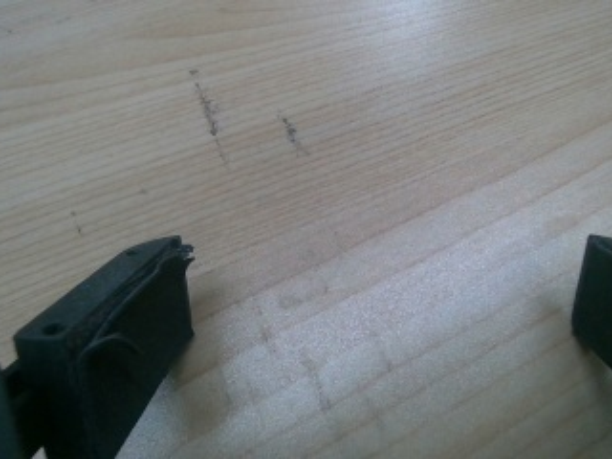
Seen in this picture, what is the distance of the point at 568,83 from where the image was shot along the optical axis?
0.415 feet

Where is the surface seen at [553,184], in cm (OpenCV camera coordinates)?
(6.9, -1.3, 11.1)

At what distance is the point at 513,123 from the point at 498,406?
8.1cm

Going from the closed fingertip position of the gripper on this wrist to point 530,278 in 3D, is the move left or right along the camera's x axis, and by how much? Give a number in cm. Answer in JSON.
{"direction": "right", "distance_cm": 3.8}

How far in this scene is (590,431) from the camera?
0.273ft

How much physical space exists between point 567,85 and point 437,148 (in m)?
0.05

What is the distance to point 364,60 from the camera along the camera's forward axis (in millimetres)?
136

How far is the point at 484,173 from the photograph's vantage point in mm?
114

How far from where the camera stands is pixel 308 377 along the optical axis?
0.305 feet

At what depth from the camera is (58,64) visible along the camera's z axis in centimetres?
14.5

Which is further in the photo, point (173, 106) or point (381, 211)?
point (173, 106)

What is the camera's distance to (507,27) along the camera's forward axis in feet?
0.46

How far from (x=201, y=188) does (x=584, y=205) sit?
0.344 feet

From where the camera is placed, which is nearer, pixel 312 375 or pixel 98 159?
pixel 312 375

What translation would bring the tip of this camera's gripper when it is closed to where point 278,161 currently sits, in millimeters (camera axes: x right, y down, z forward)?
(-26, -27, 8)

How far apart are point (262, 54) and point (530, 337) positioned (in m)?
0.12

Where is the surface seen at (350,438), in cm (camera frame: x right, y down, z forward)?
(1.0, 4.4, 8.7)

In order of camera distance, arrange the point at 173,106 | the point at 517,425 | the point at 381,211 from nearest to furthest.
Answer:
the point at 517,425 → the point at 381,211 → the point at 173,106

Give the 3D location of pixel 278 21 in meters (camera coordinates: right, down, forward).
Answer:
(-0.010, -0.074, 0.148)

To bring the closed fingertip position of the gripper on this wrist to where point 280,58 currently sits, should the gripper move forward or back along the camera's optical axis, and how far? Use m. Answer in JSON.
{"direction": "forward", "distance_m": 0.027}

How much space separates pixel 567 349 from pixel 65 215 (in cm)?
13.2

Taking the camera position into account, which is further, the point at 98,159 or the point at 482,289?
the point at 98,159

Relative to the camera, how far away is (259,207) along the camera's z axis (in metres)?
0.11

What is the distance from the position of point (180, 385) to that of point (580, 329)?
9.1 cm

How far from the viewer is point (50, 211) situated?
0.388 ft

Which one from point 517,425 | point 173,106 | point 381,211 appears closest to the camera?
point 517,425

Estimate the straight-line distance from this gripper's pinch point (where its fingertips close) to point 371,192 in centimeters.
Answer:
1.8
